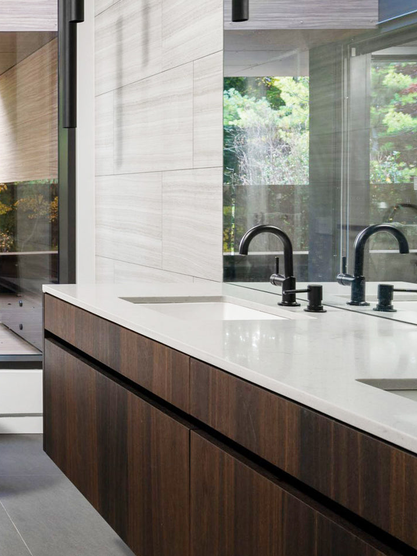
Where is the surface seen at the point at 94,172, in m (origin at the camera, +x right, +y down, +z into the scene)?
(-0.59, -0.55, 4.26)

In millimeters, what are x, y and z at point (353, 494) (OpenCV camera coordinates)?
(189, 281, 1064)

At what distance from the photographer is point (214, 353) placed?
4.90 ft

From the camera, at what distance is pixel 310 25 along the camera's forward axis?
7.49ft

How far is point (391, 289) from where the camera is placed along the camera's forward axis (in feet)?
6.28

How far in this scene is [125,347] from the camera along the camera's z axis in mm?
2018

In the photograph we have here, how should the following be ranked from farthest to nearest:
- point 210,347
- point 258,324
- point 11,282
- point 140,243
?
point 11,282
point 140,243
point 258,324
point 210,347

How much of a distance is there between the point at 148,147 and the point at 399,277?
6.25ft

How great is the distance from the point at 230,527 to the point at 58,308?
1.38 metres

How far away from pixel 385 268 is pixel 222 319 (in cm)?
57

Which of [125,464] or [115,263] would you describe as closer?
[125,464]

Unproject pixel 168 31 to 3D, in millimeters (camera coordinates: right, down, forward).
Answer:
(-165, -1003, 3341)

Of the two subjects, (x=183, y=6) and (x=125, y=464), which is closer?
(x=125, y=464)

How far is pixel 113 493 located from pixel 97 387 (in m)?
0.29

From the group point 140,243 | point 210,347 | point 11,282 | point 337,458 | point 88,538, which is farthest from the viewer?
point 11,282

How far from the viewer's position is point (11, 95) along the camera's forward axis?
13.7ft

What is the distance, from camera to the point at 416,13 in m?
1.77

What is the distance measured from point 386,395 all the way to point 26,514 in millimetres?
2225

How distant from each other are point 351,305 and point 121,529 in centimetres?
81

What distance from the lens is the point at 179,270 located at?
3311mm

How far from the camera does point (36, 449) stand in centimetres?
395

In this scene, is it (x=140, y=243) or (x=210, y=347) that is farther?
(x=140, y=243)

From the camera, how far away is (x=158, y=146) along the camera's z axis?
11.4 ft
